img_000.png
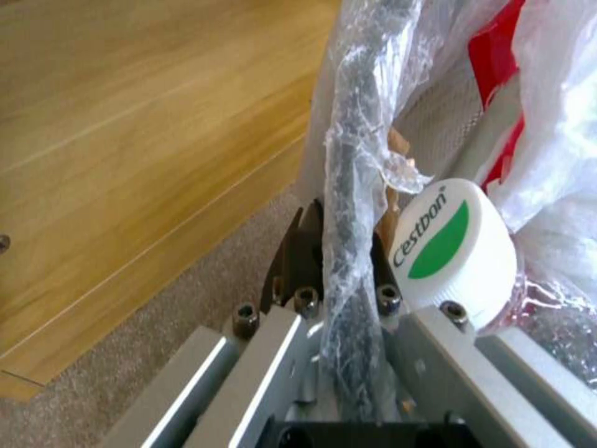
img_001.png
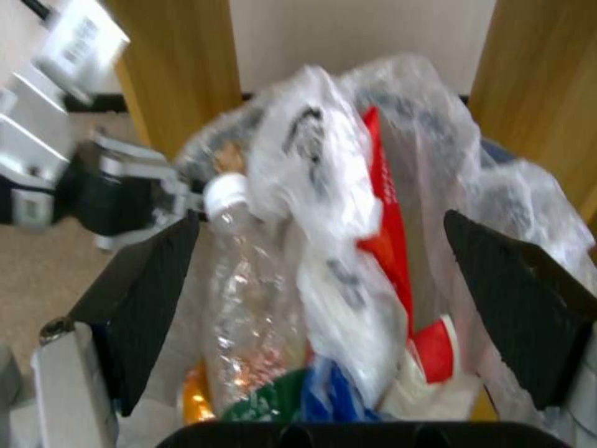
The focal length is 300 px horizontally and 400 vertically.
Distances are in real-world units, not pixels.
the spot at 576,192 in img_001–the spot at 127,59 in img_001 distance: 0.60 metres
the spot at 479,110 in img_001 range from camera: 0.66 metres
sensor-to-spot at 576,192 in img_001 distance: 0.42 metres
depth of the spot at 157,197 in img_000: 0.29 metres
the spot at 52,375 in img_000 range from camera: 0.28 metres
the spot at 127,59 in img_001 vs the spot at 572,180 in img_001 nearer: the spot at 127,59 in img_001
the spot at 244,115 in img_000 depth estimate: 0.36 metres
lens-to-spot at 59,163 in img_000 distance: 0.28 metres
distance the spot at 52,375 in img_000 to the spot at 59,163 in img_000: 0.15 metres
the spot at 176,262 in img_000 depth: 0.33 metres
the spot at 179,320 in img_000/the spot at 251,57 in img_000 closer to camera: the spot at 179,320 in img_000
